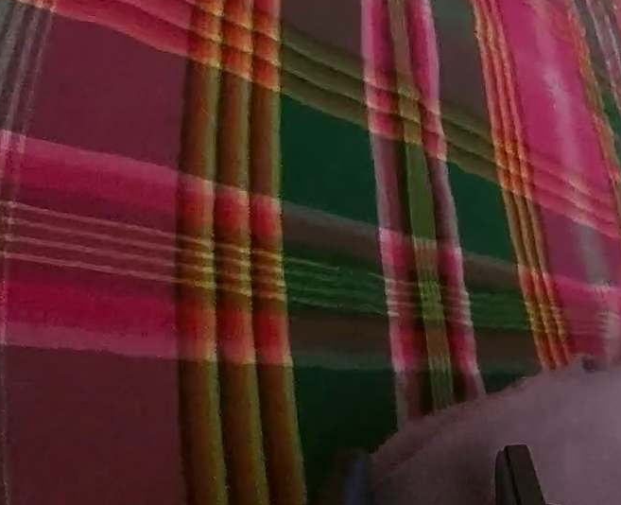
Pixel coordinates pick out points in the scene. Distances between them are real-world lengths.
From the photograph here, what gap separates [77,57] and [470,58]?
182 millimetres

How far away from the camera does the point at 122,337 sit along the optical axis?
12.2 cm

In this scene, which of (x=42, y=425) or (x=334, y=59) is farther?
(x=334, y=59)

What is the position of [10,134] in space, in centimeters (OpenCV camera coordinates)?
(-6.8, -2.7, 11.6)

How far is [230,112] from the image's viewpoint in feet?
0.517

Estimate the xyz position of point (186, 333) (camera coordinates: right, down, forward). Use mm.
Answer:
(-29, 18, 132)

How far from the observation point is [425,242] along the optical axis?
19.6 centimetres

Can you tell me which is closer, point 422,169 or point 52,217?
point 52,217

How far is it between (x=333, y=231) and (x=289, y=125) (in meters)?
0.034

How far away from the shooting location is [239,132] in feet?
0.517

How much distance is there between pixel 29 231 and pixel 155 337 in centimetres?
3.7

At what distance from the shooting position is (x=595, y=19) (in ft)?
1.410

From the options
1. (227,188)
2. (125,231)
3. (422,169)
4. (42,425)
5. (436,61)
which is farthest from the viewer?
(436,61)

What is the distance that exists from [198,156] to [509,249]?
140mm

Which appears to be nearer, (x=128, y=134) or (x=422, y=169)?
(x=128, y=134)

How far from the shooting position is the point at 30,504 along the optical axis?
0.098 meters

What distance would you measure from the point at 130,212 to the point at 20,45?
0.050 meters

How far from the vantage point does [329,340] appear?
0.158 metres

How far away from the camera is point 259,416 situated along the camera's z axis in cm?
13.7

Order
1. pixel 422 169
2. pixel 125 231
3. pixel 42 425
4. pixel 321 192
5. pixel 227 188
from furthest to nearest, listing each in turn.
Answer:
pixel 422 169 > pixel 321 192 > pixel 227 188 > pixel 125 231 > pixel 42 425

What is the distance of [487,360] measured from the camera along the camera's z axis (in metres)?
0.198

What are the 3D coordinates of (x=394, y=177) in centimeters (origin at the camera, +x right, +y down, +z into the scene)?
(2.8, -2.5, 19.5)
